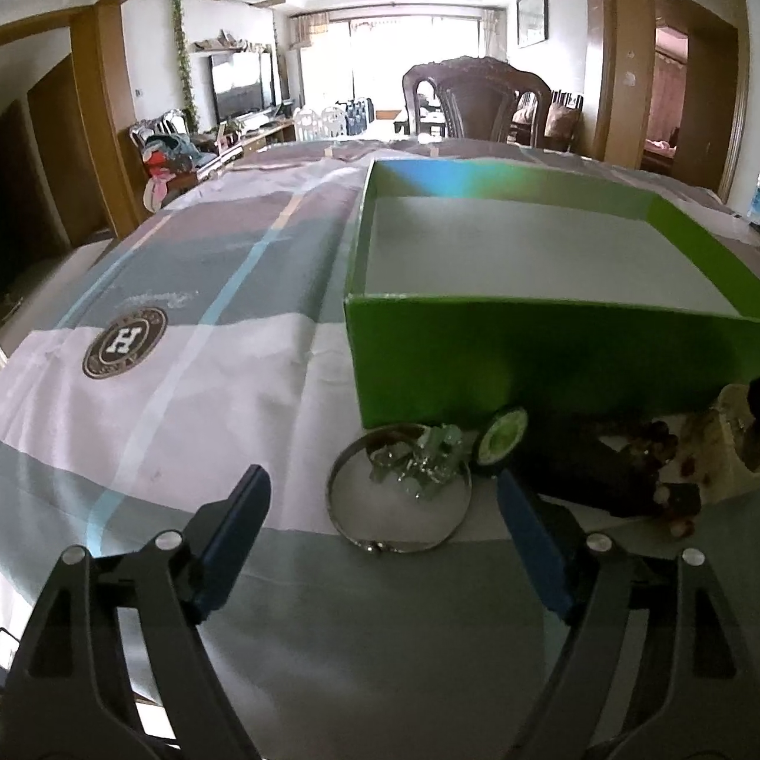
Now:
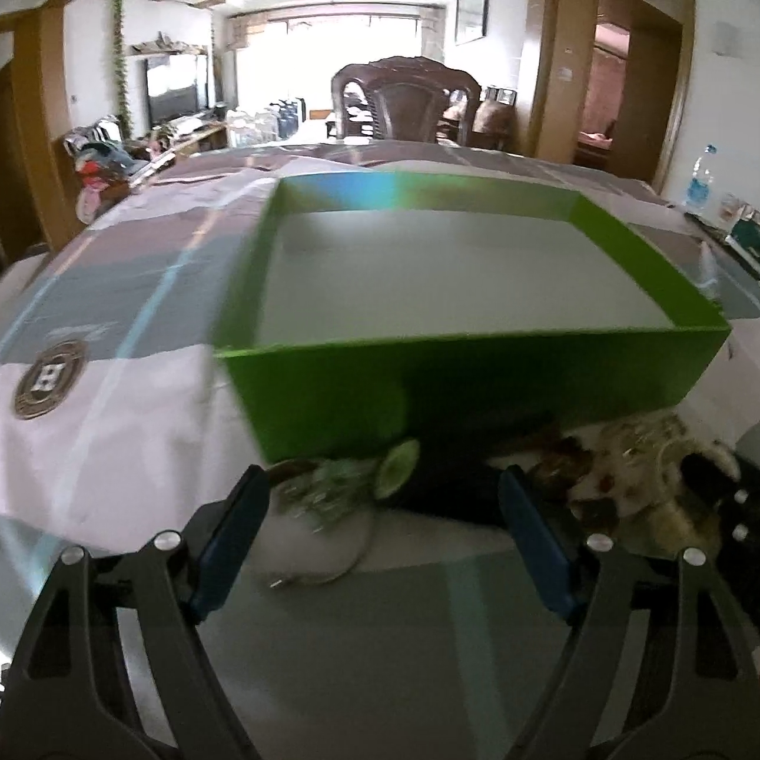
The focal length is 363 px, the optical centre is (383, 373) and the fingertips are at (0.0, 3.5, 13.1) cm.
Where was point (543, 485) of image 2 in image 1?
[637, 461]
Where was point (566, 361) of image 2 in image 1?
[653, 342]
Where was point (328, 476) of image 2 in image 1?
[431, 442]
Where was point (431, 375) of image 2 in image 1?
[533, 345]
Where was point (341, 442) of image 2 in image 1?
[445, 409]
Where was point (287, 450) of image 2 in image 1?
[388, 415]
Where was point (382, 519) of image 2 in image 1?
[481, 489]
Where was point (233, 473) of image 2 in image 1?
[329, 435]
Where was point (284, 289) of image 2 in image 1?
[379, 266]
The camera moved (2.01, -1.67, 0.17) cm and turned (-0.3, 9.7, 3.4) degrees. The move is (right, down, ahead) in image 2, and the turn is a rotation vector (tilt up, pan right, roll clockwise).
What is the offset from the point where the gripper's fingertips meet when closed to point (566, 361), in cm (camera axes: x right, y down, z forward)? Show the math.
Match in image 1: (653, 342)
Lens distortion: too large to triangulate
Estimated depth ≈ 13.7 cm
Right of the camera ≈ 7.6 cm
Down from the camera ≈ -0.5 cm
From the fingertips = (right, down, depth) − fingertips = (7.6, -0.5, 13.7) − (0.0, 3.5, 13.1) = (7.6, -4.0, 0.6) cm
If I closed now, would that point be between the fingertips? no
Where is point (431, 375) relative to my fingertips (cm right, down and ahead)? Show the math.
Match in image 1: (533, 345)
Lens distortion: too large to triangulate
Estimated depth ≈ 13.0 cm
Right of the camera = (x − centre x) × depth ÷ focal length = (431 − 383) × 13.0 ÷ 363 = 1.7 cm
Down from the camera = (y − centre y) × depth ÷ focal length = (375 − 373) × 13.0 ÷ 363 = 0.1 cm
From the fingertips = (right, down, depth) − fingertips = (1.7, 0.1, 13.0) − (0.0, 3.5, 13.1) = (1.7, -3.4, -0.1) cm
If I closed now, would that point be between the fingertips? no
